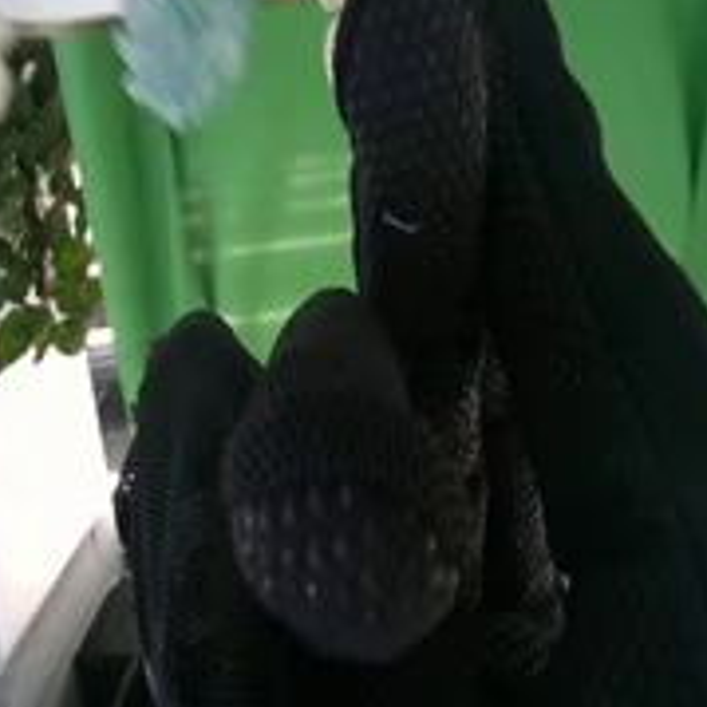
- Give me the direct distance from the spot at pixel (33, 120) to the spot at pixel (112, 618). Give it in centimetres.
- Approximately 182.3 centimetres.
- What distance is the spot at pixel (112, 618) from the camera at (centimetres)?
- Approximately 301.5 centimetres.
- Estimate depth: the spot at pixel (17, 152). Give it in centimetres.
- Approximately 227.2 centimetres.
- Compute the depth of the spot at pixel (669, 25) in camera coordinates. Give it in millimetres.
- Approximately 999 millimetres.
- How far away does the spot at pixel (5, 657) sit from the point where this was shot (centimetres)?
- Approximately 244.8 centimetres.
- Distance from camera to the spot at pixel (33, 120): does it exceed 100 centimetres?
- Yes.
